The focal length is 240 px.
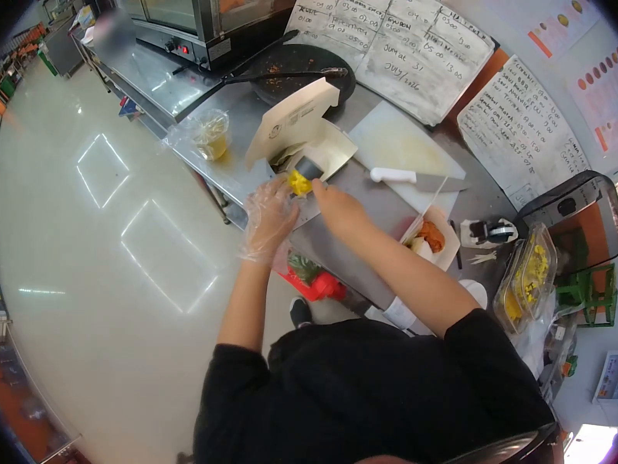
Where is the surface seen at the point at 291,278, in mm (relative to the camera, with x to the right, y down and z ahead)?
(-81, 215, 1094)

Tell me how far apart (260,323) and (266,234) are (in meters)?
0.162

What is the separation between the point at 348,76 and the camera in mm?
562

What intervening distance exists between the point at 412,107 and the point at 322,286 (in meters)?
0.840

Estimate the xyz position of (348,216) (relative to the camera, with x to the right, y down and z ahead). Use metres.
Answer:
(0.063, -0.024, 0.370)

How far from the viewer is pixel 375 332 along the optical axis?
146.9 centimetres

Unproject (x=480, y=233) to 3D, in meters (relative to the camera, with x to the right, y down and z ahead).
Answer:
(0.460, 0.003, 0.513)

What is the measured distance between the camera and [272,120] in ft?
1.293

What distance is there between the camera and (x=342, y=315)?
1.247 metres

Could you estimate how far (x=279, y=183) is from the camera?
442mm

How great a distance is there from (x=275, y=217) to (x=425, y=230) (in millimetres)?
340

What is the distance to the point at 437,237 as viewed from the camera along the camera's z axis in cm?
49.5

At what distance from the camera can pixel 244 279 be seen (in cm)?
38.4

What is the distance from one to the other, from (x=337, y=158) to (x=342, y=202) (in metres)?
0.215

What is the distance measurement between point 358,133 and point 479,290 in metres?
0.545

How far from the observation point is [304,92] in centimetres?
39.8

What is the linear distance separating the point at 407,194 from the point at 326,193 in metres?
0.264

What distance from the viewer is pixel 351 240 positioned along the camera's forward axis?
0.364 metres
